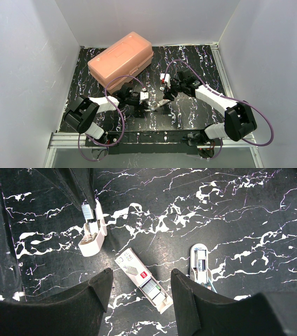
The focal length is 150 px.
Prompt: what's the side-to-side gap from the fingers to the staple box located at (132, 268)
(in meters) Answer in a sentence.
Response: Measured left/right from the fingertips, the staple box located at (132, 268) sits 0.016m to the left.

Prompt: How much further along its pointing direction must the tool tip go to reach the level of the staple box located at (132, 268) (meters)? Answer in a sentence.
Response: In the gripper's forward direction, the gap from the tips to the staple box located at (132, 268) measures 0.046m.

